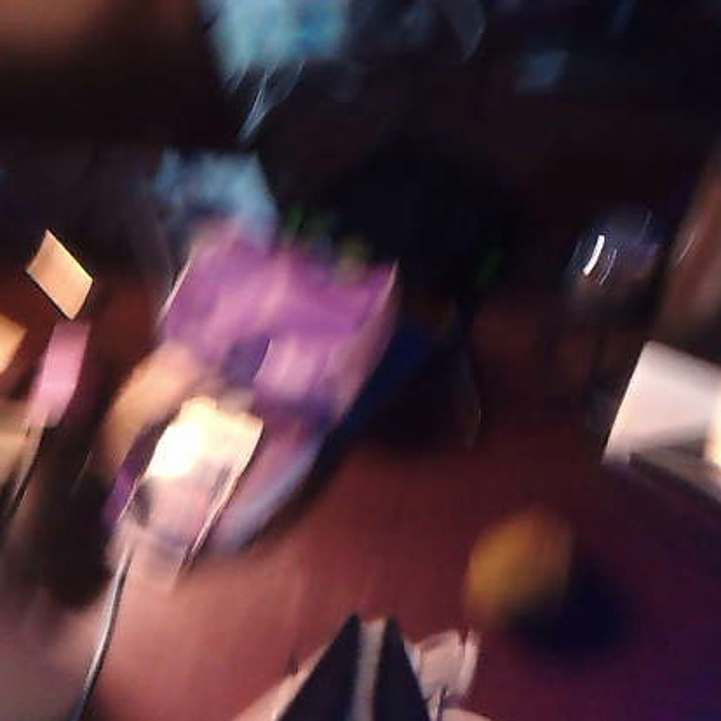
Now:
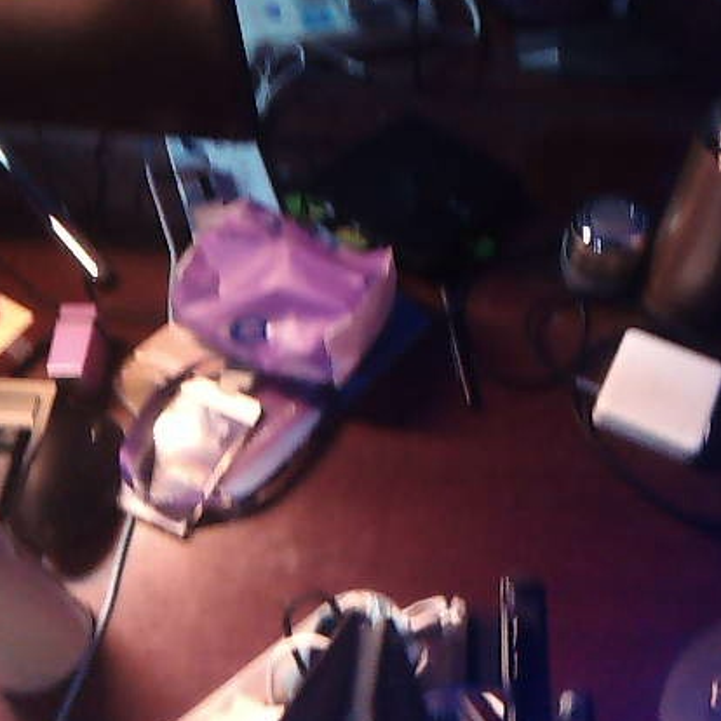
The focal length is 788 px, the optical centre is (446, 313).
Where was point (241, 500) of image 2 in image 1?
[242, 528]
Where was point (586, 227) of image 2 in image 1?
[598, 240]
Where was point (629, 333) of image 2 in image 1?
[645, 348]
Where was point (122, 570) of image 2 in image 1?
[119, 603]
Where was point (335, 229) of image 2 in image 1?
[339, 241]
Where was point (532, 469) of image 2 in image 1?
[546, 493]
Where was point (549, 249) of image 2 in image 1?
[559, 263]
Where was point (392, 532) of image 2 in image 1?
[401, 561]
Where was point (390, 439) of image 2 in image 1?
[398, 463]
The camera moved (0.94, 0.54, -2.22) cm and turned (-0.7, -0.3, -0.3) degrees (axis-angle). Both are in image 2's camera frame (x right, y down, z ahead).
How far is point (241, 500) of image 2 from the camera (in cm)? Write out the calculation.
Same point in image 1: (242, 528)
Lens distortion: small
Without the rotation = (242, 528) rotated by (0.7, 0.3, 0.3) degrees = (246, 516)
Disparity in y = 516 - 500 = 16 px
Pixels from centre = 516 - 313 = 203 px
Depth = (focal length × move down - pixels from centre × move ahead) / disparity = (788 × 0.54 - 203 × (-2.22)) / 16 = (425.52 - (-450.66)) / 16 = 876.18 / 16 = 54.8 cm
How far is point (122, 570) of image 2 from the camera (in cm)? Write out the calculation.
Same point in image 1: (119, 603)
Lens distortion: small
Without the rotation = (119, 603) rotated by (0.7, 0.3, 0.3) degrees = (124, 590)
Disparity in y = 590 - 570 = 20 px
Pixels from centre = 590 - 313 = 277 px
Depth = (focal length × move down - pixels from centre × move ahead) / disparity = (788 × 0.54 - 277 × (-2.22)) / 20 = (425.52 - (-614.94)) / 20 = 1040.46 / 20 = 52.0 cm
